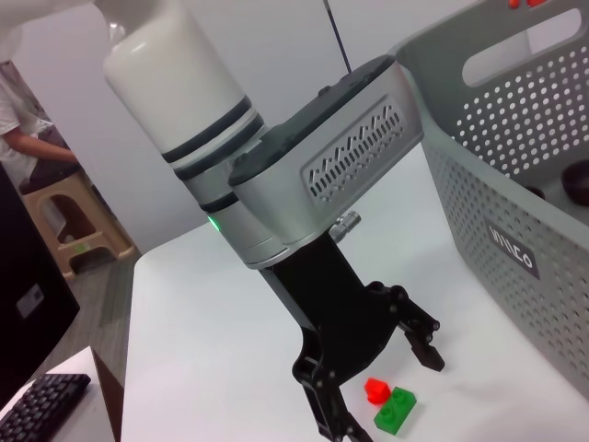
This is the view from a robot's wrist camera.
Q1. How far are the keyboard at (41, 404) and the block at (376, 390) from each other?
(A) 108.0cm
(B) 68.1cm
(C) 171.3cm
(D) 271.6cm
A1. B

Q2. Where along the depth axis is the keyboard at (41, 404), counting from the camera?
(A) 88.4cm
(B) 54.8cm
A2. A

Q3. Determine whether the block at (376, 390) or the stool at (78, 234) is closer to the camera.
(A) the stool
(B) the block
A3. B

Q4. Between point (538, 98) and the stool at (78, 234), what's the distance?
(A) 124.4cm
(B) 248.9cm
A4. B

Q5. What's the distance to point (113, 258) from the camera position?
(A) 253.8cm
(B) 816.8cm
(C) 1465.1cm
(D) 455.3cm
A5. A

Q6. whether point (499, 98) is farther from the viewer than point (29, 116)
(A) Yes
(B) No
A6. B

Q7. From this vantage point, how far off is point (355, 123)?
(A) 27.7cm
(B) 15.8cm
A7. A

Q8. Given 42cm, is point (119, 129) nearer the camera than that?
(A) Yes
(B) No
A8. B

